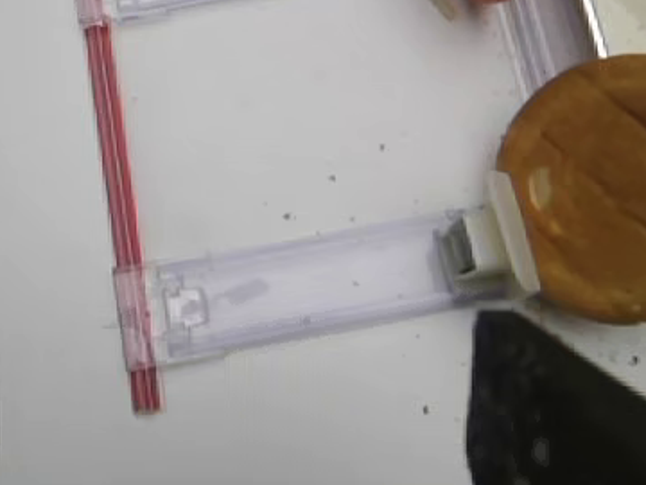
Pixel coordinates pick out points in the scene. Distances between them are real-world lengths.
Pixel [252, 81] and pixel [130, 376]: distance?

4.8 inches

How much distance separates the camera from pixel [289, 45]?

13.7 inches

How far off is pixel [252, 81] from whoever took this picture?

13.6 inches

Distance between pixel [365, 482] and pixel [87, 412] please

4.0 inches

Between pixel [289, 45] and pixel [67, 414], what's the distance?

6.5 inches

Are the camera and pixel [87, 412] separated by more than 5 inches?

Yes

